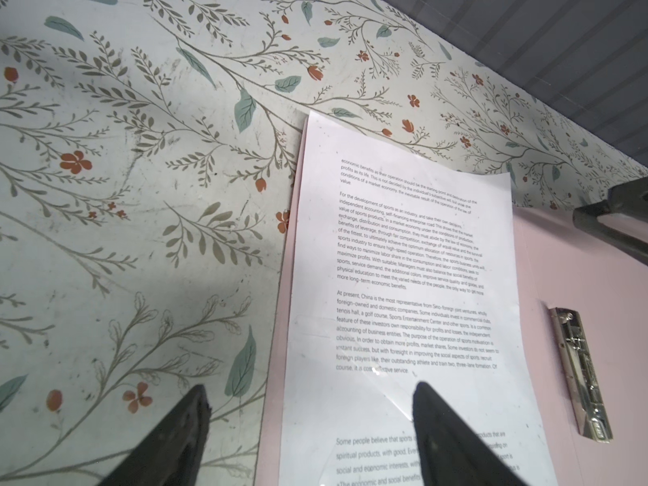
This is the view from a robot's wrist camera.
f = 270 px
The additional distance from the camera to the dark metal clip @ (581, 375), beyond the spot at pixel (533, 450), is 1.3 inches.
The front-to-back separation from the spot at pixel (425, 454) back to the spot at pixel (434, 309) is 5.2 inches.
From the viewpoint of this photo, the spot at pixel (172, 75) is 7.6 inches away.
